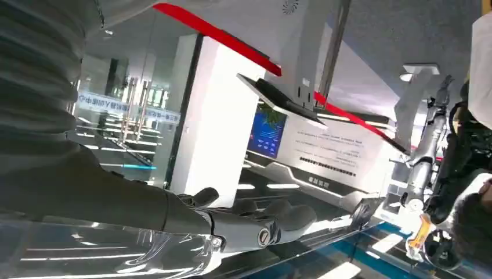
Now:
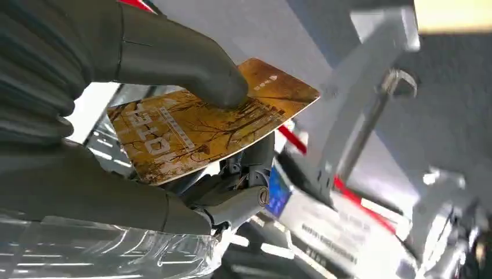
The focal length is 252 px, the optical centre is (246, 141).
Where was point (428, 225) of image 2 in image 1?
[411, 120]
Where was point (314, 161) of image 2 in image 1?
[291, 79]
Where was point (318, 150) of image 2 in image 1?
[292, 68]
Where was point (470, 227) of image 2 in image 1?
[444, 103]
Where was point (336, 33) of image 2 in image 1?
out of view
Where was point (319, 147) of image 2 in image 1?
[292, 65]
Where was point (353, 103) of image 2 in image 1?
[315, 12]
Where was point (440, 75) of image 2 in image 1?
out of view
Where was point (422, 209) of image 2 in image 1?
[402, 107]
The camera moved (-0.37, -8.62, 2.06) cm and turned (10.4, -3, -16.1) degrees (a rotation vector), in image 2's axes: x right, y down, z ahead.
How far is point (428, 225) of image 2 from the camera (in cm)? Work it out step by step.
In image 1: (411, 120)
Lens distortion: small
Corrected for the turn = (411, 120) rotated by (-10.4, 3, 16.1) degrees = (426, 217)
Parallax in y = 217 - 225 = -8 px, too small to triangulate
Depth ≈ 263.4 cm
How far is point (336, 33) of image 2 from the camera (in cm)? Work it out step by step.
In image 1: out of view, so can't triangulate
Depth ≈ 169.1 cm
